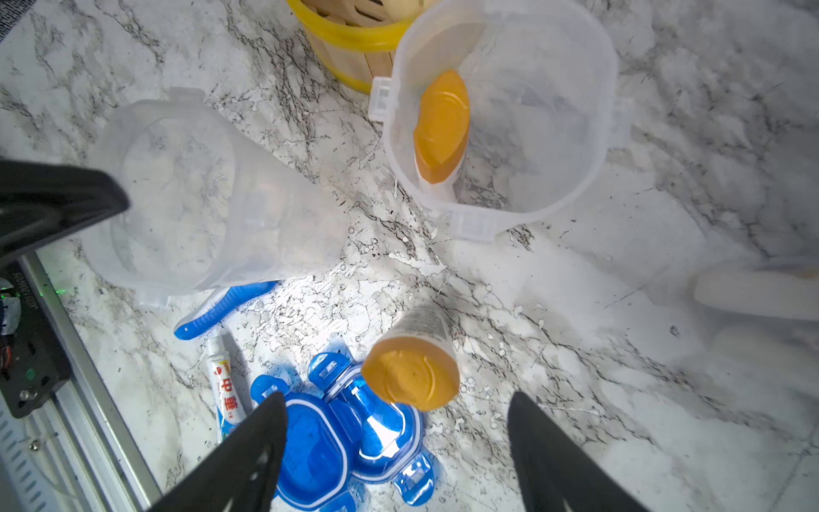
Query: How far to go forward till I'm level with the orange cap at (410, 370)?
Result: 2.1 centimeters more.
